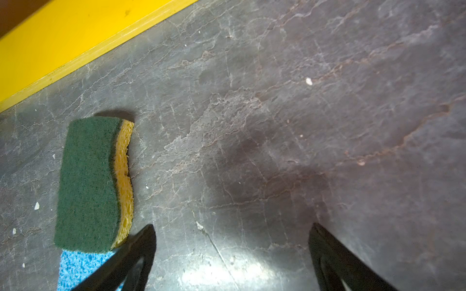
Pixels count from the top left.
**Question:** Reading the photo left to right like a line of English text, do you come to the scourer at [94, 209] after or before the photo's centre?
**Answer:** before

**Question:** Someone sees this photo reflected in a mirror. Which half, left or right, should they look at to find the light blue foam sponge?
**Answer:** right

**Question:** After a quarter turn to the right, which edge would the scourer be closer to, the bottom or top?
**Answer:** top

